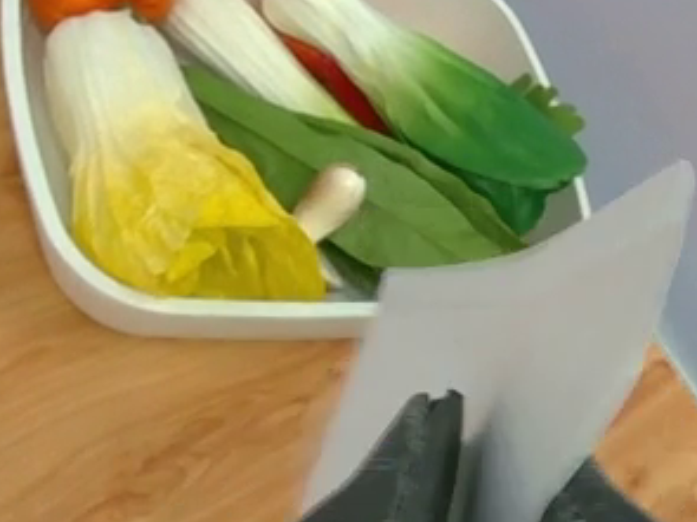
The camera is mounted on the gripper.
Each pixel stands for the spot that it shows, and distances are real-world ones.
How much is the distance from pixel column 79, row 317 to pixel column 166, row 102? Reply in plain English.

Between pixel column 79, row 317 and pixel column 166, row 102, the distance is 12.4 cm.

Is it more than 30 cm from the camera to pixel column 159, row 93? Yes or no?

yes

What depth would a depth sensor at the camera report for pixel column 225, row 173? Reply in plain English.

Pixel column 225, row 173 has a depth from the camera of 52.5 cm.

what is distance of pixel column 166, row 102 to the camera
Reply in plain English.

From the lens, pixel column 166, row 102 is about 56.2 cm away.

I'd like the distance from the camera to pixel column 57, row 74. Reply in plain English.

The distance from the camera to pixel column 57, row 74 is 57.4 cm.

